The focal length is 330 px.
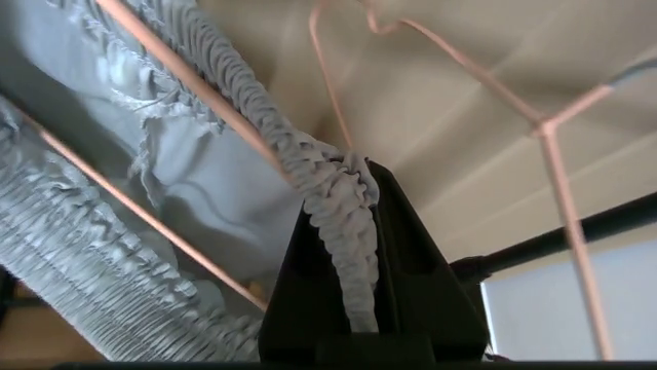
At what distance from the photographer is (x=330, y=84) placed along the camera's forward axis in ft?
1.621

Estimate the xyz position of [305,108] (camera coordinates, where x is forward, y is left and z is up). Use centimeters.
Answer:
(54.1, 3.7, 12.8)

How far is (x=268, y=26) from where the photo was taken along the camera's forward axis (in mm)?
407

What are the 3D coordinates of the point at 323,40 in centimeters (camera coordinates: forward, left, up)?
(42.6, 0.5, 18.9)

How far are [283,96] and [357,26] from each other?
163mm

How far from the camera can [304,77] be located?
1.584 feet

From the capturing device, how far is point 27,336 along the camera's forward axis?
0.797 meters

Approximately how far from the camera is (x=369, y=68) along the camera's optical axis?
463mm

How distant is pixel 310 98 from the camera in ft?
1.700

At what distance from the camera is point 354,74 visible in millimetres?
474

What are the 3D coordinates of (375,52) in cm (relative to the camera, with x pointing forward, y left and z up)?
(44.0, -6.3, 17.9)

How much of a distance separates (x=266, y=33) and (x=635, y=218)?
41.0 cm

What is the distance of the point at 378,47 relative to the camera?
43.2 cm

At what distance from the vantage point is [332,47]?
435 mm
